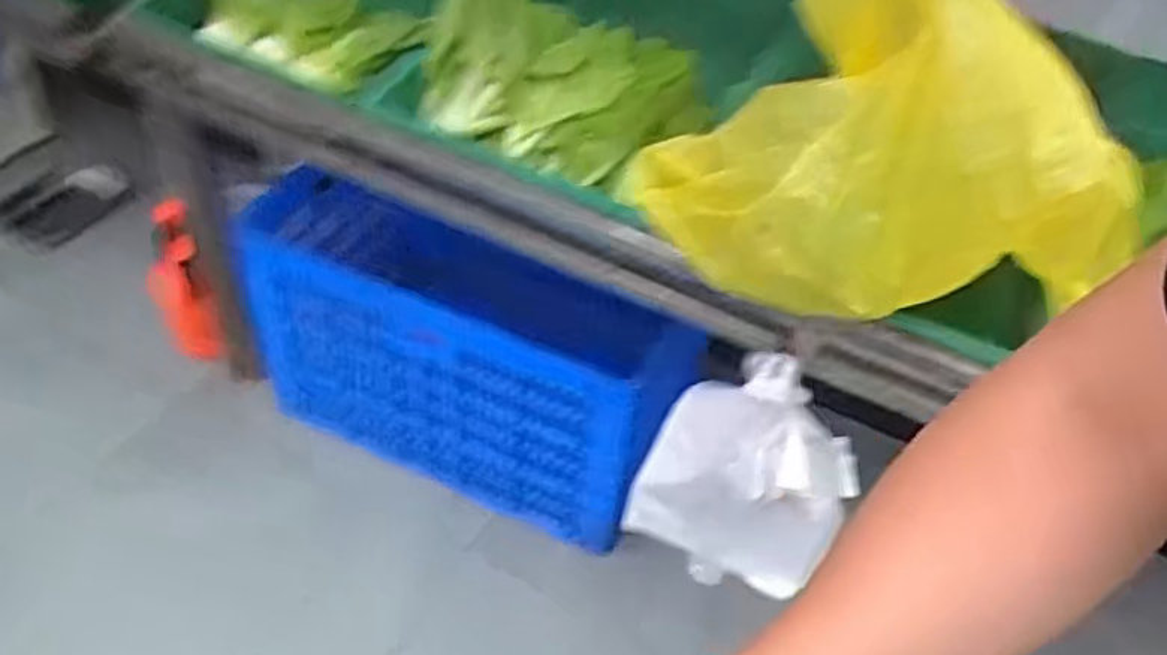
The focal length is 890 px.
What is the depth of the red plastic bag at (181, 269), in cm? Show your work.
Edges: (158, 202), (205, 360)
Actual span ≈ 27.6 cm
Span in pixels = √((205 - 158)² + (360 - 202)²) = 165 px
Depth = focal length × actual span / span in pixels = 890 × 27.6 / 165 = 148.9 cm
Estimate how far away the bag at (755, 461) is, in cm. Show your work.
Edges: (800, 366), (688, 571)
Actual span ≈ 23.6 cm
Span in pixels = √((800 - 688)² + (571 - 366)²) = 234 px
Depth = focal length × actual span / span in pixels = 890 × 23.6 / 234 = 89.8 cm
